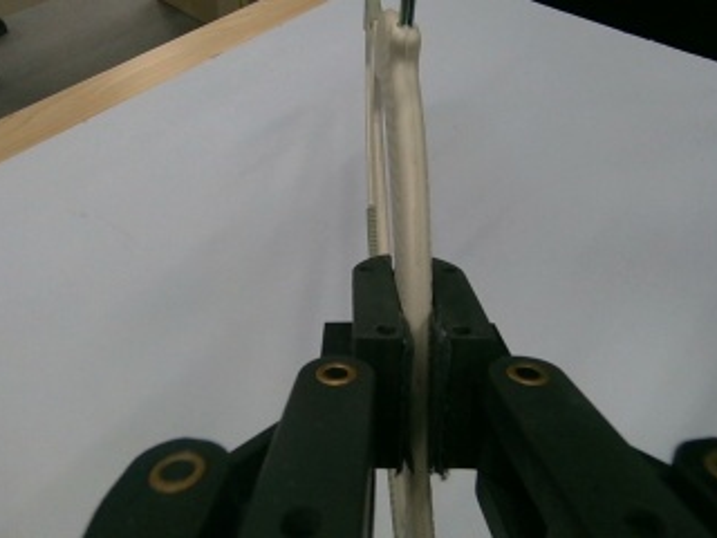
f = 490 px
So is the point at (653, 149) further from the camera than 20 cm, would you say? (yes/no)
Yes.
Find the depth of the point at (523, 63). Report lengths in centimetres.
40.6 cm.
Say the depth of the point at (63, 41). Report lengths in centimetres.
168.7 cm.
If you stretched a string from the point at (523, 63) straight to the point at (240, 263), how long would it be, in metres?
0.292 m.
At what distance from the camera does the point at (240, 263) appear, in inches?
11.3 in.
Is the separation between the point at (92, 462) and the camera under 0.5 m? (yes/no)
Yes.
